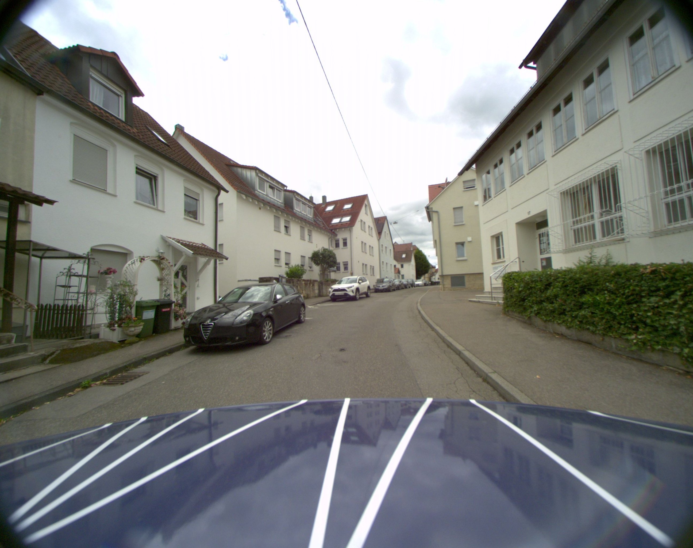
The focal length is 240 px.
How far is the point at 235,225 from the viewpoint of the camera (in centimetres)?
1554

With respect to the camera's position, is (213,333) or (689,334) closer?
(689,334)

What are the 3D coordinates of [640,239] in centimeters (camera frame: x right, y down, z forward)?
(687, -88, 571)

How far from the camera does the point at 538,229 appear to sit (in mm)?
10482

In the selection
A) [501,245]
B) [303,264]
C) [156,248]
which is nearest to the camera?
[156,248]

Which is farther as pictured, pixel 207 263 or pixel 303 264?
pixel 303 264

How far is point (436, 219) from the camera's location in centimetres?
2053

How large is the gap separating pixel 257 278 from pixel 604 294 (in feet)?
54.8

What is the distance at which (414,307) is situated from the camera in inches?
481

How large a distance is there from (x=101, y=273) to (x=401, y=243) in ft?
216

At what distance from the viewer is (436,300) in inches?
561

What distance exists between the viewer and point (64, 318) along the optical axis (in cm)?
571

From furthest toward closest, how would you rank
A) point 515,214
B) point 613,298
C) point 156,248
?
point 515,214 > point 156,248 > point 613,298

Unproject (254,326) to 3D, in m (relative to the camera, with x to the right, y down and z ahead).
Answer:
(-2.05, 1.08, 5.33)

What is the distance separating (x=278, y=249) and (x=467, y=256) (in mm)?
15065

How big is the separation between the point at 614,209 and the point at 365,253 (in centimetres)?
2482

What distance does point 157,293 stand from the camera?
8.40m

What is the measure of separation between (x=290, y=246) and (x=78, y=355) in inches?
647

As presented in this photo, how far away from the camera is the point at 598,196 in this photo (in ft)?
23.2

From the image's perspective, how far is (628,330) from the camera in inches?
138

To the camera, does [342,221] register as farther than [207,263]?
Yes

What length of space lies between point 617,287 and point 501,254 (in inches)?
360

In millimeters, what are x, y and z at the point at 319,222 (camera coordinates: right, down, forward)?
(-3117, -5962, 26861)
